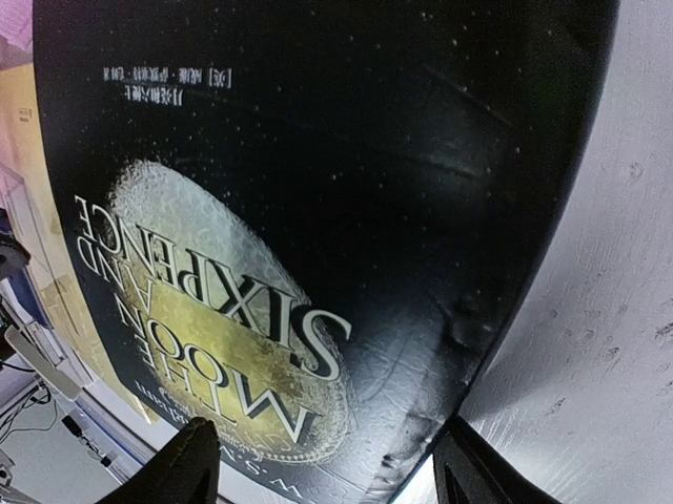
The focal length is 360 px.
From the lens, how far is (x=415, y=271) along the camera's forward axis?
0.061 meters

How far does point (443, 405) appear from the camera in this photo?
73 mm

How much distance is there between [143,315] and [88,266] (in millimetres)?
34

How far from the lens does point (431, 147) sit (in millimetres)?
51

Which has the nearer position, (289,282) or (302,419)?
(289,282)

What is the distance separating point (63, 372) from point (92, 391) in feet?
0.304

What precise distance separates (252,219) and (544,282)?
2.34 inches

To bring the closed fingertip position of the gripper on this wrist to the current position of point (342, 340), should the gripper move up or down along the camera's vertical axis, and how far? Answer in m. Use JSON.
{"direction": "up", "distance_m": 0.033}

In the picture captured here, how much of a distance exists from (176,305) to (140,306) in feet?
0.075

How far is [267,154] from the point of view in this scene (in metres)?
0.063

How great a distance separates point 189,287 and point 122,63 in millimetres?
59

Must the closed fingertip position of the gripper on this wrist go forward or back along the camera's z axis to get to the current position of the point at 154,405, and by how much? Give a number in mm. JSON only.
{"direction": "forward", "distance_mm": 61}

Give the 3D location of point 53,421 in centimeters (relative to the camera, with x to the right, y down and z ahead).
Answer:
(-89.4, 54.7, 85.0)

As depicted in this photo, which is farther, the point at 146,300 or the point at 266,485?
the point at 266,485

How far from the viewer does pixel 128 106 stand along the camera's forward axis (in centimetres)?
7.3

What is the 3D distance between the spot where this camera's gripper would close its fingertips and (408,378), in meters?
0.036

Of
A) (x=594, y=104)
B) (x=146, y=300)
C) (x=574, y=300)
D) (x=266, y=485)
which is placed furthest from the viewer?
(x=266, y=485)

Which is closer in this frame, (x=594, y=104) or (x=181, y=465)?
(x=594, y=104)

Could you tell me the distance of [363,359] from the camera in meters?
0.075

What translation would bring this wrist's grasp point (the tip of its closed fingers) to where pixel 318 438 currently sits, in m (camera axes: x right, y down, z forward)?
(-0.005, 0.004, 0.004)

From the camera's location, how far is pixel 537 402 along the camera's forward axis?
7.5 centimetres

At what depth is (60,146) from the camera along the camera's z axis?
0.311 feet

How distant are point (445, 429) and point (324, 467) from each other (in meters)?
0.051

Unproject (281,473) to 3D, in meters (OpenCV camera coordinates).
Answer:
(-0.018, 0.086, 0.122)

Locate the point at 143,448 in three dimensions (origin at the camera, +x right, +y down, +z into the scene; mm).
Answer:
(-212, 224, 336)

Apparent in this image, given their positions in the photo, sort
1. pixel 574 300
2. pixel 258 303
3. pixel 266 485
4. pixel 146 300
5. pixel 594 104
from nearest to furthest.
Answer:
pixel 594 104 → pixel 574 300 → pixel 258 303 → pixel 146 300 → pixel 266 485

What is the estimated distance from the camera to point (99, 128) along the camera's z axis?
3.19 inches
